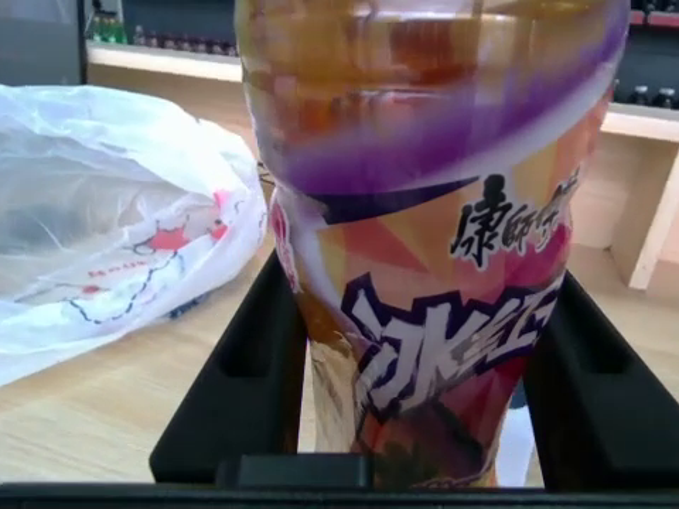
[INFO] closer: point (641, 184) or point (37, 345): point (37, 345)
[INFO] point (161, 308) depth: 0.360 m
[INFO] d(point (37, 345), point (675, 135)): 0.546 m
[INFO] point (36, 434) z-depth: 0.277 m
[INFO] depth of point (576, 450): 0.072 m
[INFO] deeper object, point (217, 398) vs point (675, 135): point (675, 135)
